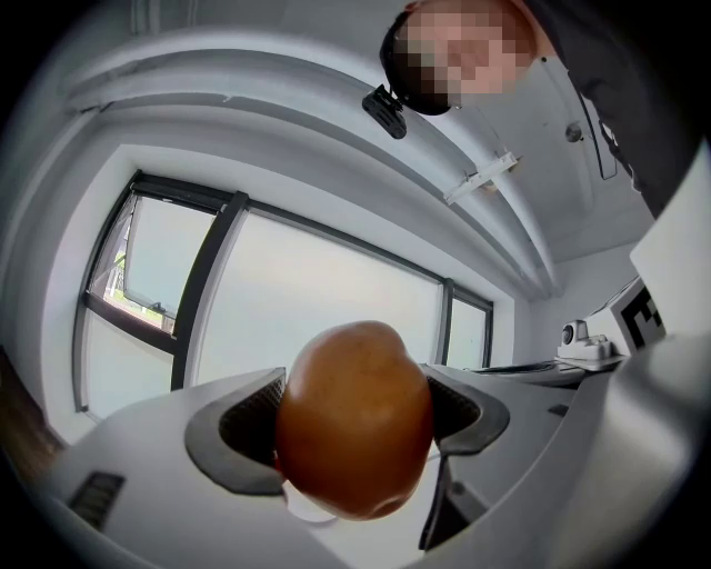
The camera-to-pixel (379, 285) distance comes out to one hundred fourteen centimetres.
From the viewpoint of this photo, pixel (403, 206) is eighty-eight centimetres away.
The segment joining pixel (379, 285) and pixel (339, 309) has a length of thirty-three centimetres.
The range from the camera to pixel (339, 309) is one hundred centimetres.
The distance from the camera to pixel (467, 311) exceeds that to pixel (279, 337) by sixty-four centimetres.
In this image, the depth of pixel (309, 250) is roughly ninety-seven centimetres.
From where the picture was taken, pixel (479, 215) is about eighty-three centimetres away.
